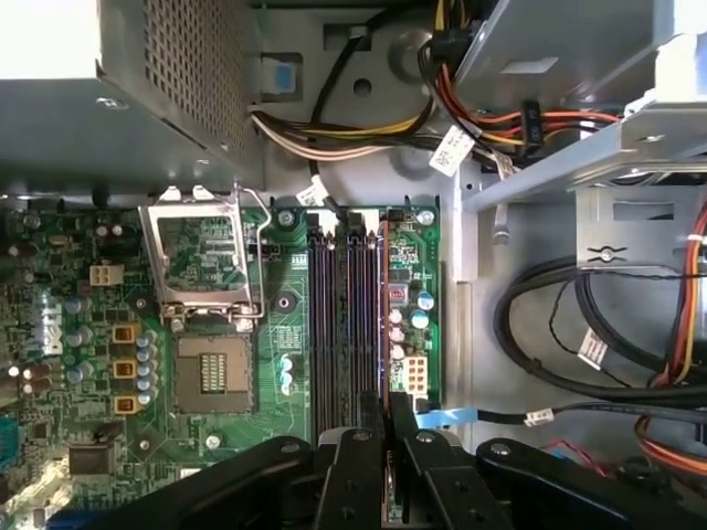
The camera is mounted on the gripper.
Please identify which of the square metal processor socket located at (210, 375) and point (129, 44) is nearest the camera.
point (129, 44)
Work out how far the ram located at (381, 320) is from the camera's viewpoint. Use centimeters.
22 cm
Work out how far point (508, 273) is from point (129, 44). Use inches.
8 in
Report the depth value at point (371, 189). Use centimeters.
24 cm
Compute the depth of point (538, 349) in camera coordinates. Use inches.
10 in
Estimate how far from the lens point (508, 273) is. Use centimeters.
24 cm
